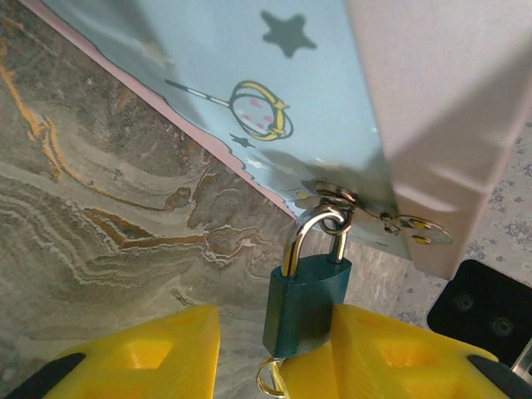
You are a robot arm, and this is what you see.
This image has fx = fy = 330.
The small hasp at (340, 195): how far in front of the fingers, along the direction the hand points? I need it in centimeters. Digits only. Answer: 0.8
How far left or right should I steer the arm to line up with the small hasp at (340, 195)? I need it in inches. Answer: right: 0.7
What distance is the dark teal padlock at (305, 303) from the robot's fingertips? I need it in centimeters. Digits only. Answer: 1.6
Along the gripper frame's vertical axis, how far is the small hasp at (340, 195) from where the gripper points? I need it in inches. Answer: up: 1.4
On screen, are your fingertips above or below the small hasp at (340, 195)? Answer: below
